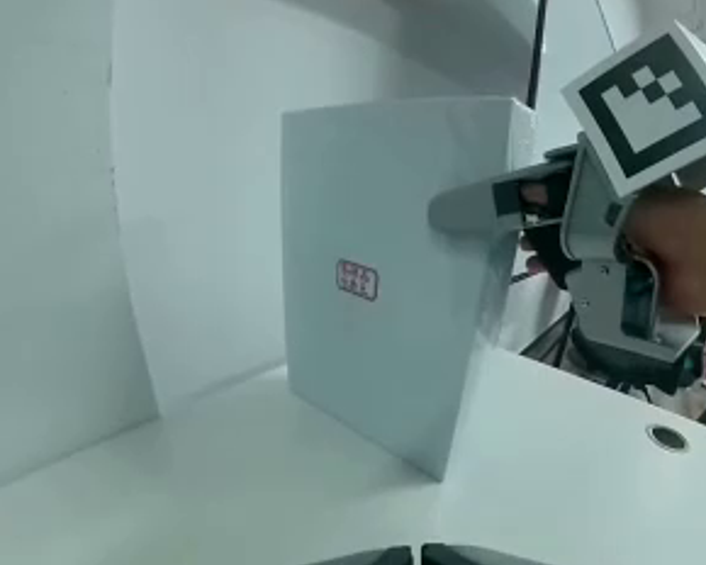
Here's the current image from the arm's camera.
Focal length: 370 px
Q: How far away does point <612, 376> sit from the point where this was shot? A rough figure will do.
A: 1.29 m
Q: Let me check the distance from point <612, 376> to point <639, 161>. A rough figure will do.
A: 1.57 m
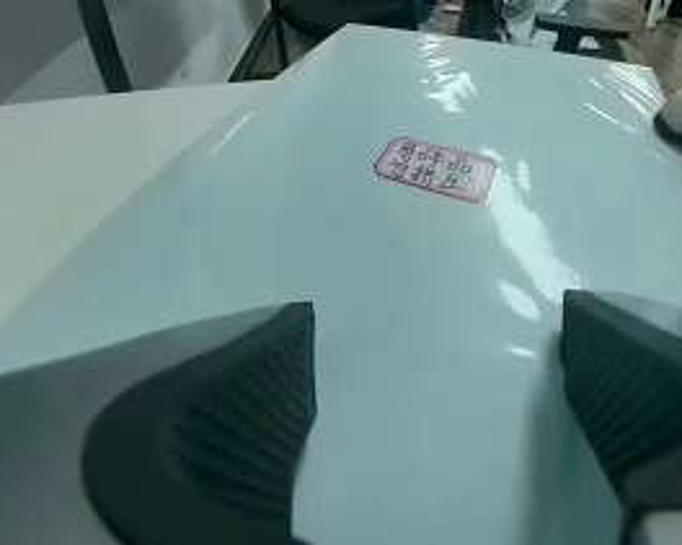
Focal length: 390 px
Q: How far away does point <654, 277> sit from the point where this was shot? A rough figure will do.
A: 0.10 m
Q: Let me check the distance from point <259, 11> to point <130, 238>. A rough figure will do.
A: 2.53 m
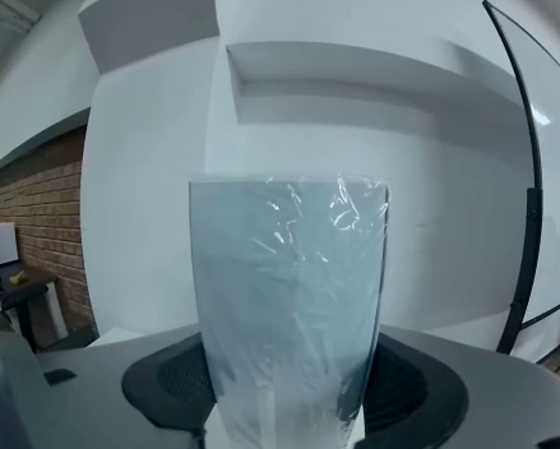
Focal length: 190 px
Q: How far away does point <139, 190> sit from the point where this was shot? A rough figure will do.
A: 0.38 m
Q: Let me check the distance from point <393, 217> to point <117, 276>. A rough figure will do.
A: 0.77 m
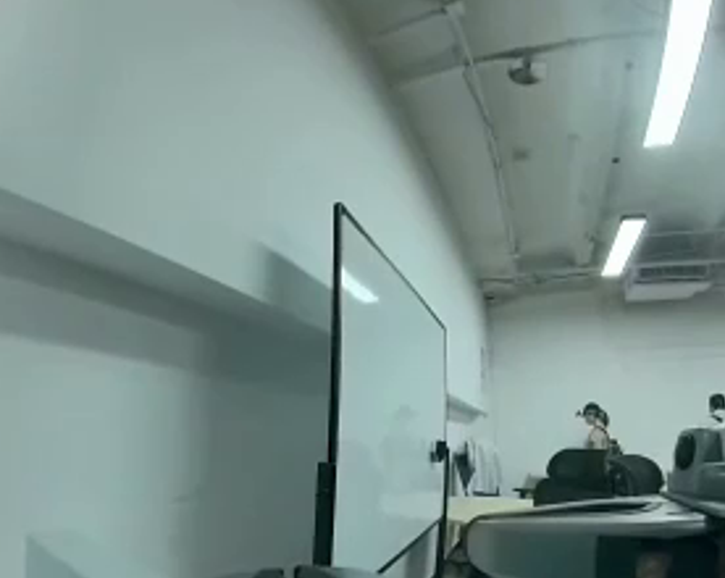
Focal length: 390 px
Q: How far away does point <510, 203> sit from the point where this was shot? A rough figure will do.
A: 3.61 m
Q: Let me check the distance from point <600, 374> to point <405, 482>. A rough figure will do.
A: 4.06 m
